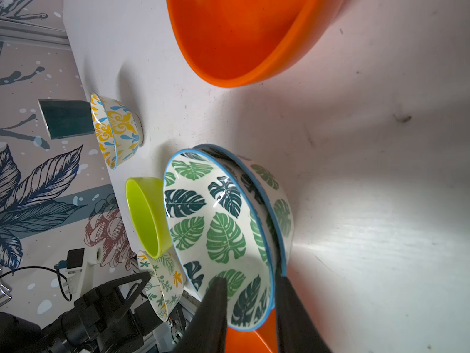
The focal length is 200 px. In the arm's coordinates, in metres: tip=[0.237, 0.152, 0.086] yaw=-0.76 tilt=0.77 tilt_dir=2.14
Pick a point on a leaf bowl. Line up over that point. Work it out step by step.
Leaf bowl: at (220, 220)
Going straight down, the gripper lands at: (322, 223)
Offset right in the image: about -0.087 m
Offset up in the image: about -0.020 m
Image right, in the arm's axes = (cos(yaw), sin(yaw)) = (cos(-0.76), sin(-0.76)) = (0.725, -0.689)
Image up, in the arm's axes = (-sin(yaw), cos(yaw)) = (0.689, 0.725)
Move = offset right * image right + offset up * image up = -0.087 * (0.725, -0.689) + (-0.020) * (0.689, 0.725) = (-0.077, 0.045) m
Goal = tip + move = (0.237, 0.152) + (-0.077, 0.045) = (0.160, 0.197) m
Distance to move = sqrt((-0.077)^2 + 0.045^2) = 0.089 m
Lined up to begin with (within 0.02 m)? 0.089 >= 0.02, so no
